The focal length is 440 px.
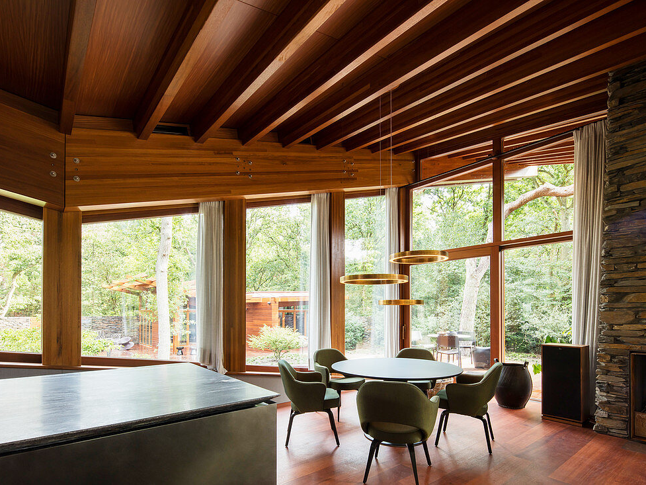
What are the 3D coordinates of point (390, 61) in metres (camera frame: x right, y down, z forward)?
(0.67, -1.80, 4.39)

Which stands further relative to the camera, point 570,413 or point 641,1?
point 570,413

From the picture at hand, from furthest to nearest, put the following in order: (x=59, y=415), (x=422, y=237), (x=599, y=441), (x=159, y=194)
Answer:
(x=422, y=237)
(x=159, y=194)
(x=599, y=441)
(x=59, y=415)

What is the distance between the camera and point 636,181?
4598 mm

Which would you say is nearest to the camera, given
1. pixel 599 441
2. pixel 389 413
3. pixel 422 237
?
pixel 389 413

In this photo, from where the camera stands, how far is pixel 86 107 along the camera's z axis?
16.9 feet

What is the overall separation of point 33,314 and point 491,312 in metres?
5.94

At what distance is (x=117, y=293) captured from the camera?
19.2 ft

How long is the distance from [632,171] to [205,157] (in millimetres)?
5072

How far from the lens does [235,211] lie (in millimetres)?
6350

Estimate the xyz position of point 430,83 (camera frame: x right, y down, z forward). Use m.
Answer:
(1.15, -1.70, 4.71)

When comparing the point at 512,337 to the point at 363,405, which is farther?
the point at 512,337

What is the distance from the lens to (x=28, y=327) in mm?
5280

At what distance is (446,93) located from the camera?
519 cm

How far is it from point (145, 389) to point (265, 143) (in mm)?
4665

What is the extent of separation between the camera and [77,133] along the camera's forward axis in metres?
5.25

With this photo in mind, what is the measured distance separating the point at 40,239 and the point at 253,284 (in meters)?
2.70

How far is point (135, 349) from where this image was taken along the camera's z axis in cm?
592

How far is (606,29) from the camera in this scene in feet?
12.3

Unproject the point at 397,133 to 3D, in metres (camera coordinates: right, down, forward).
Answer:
(1.07, -1.56, 6.34)

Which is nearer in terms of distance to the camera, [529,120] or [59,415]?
[59,415]

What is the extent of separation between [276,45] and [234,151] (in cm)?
258

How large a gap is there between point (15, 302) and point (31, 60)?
9.12 feet
